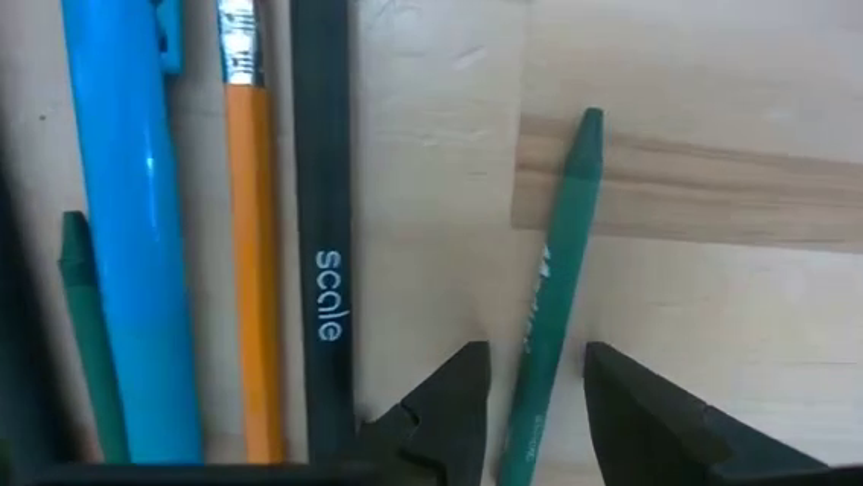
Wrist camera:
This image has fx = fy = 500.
Scanning the image like a line of Arabic text, which would you come to first, the teal pen near (573, 212) or the orange pencil near (248, 105)? -> The teal pen
Which has less clearance from the photo's bottom edge, the orange pencil near (248, 105) or the teal pen near (573, 212)? -> The teal pen
For someone facing the lens head-on, which arm, left or right, would have to reach across their body to touch the teal pen near (573, 212)? -> Right
